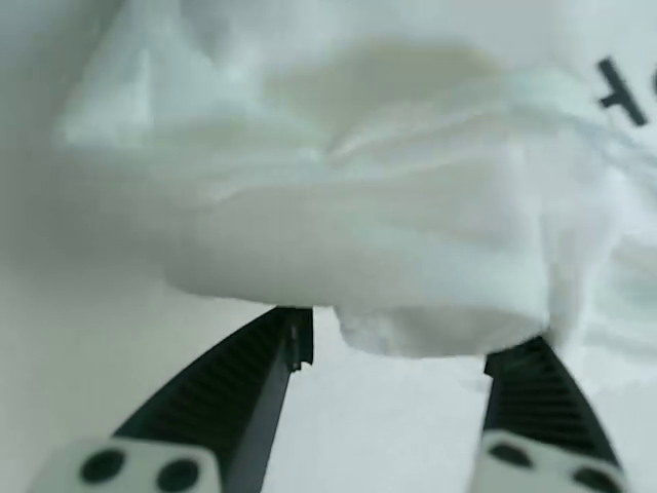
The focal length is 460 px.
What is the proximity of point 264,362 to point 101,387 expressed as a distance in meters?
0.084

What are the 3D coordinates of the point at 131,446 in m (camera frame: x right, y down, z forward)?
(-0.036, 0.035, 0.082)

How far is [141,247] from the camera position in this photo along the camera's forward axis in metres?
0.147

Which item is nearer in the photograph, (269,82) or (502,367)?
(502,367)

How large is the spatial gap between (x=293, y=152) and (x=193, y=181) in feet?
0.105

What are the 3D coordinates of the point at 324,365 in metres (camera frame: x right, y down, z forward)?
(-0.005, 0.040, 0.156)

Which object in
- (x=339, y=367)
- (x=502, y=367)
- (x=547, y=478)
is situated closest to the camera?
(x=547, y=478)

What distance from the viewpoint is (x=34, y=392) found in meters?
0.162

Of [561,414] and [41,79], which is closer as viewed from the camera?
[561,414]

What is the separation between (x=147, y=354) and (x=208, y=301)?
0.094 feet

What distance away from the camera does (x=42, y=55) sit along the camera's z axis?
118 millimetres

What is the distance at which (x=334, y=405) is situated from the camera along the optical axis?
162 millimetres

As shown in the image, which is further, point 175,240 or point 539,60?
point 175,240

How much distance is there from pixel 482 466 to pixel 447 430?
0.305 feet

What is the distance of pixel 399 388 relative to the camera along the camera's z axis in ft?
0.524

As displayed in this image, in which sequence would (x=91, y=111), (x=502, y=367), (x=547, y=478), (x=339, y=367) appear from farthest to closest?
1. (x=339, y=367)
2. (x=91, y=111)
3. (x=502, y=367)
4. (x=547, y=478)

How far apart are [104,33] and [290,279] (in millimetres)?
84

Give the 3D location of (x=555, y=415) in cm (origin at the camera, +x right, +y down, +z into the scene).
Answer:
(4.4, 3.4, 9.4)

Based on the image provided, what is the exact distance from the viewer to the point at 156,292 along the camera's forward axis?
0.149 meters

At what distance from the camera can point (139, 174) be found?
0.141m

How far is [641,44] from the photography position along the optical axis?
113 millimetres

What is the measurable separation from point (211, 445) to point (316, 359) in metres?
0.070

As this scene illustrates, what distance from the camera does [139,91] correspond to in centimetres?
13.0
